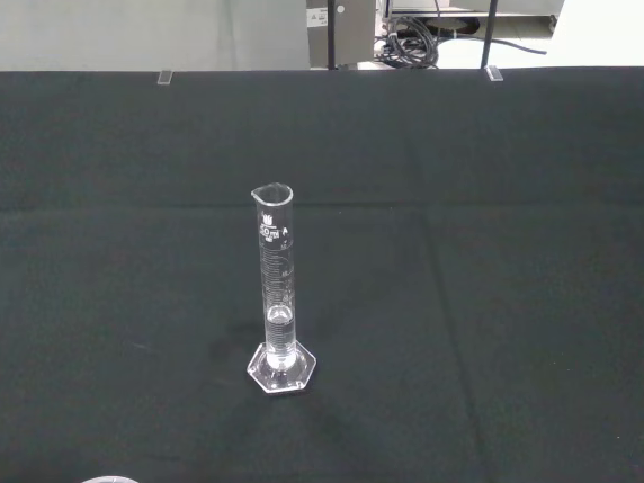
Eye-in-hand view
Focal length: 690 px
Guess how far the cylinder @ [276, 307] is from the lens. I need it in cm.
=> Depth: 56cm.
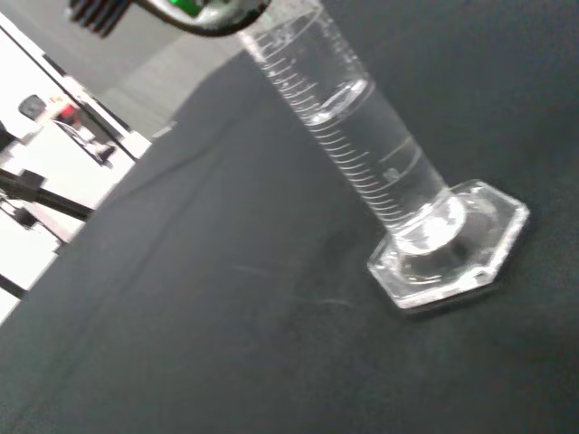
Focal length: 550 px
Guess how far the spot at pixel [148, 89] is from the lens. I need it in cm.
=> Depth: 222cm.
